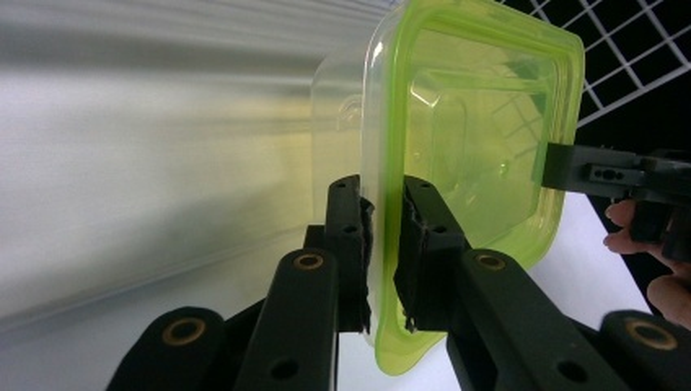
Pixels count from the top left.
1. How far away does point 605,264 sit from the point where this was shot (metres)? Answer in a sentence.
Along the camera's viewing axis, point 605,264 is 0.382 m out.
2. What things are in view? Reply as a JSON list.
["plastic container with lid", "black gripper jaws", "second black gripper", "human fingers", "white wire grid"]
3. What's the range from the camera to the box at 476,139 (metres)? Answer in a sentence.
From where the picture was taken, the box at 476,139 is about 0.185 m away.
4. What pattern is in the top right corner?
A white wire grid
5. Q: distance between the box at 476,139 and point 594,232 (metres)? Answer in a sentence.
The segment joining the box at 476,139 and point 594,232 has a length of 0.311 m.
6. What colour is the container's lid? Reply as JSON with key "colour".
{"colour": "lime green"}
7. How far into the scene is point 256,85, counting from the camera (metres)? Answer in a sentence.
Point 256,85 appears at a camera distance of 0.170 m.
